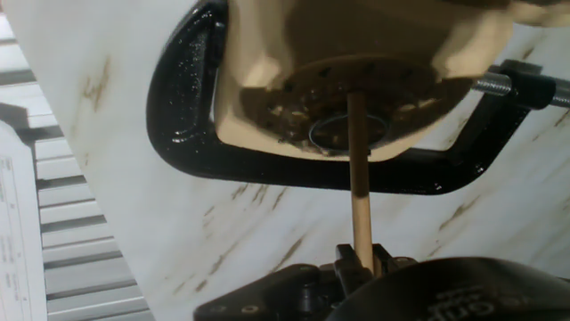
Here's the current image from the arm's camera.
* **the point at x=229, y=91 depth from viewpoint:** 9 inches
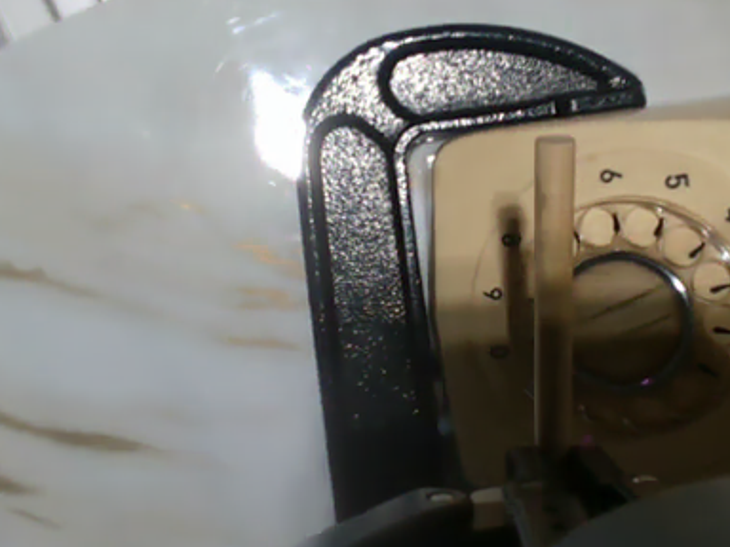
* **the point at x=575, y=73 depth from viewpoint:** 13 inches
